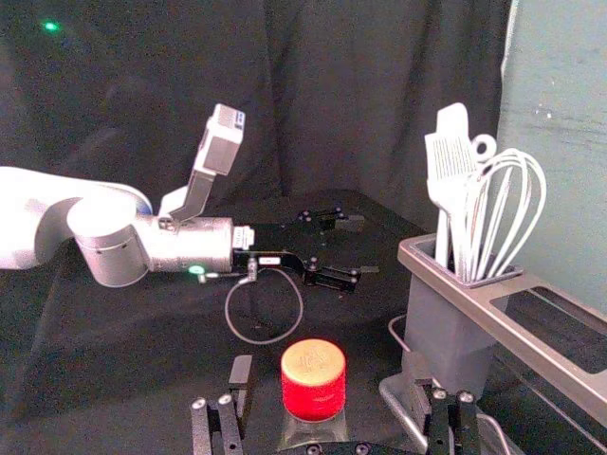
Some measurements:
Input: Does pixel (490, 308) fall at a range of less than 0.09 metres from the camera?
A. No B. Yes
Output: A
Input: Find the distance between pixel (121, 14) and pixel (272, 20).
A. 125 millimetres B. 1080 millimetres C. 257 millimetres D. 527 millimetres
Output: C
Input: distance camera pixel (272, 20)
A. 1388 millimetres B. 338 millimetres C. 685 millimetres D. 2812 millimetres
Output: C
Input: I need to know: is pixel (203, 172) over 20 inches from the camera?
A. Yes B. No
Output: B
